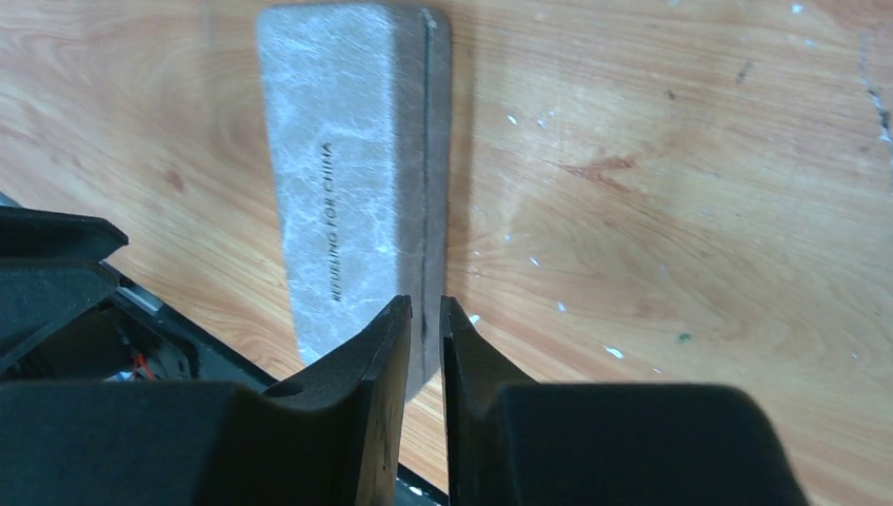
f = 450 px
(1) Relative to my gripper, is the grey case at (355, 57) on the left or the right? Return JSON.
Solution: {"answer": "left"}
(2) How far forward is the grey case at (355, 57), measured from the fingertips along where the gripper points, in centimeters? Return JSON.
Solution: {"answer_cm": 6.0}
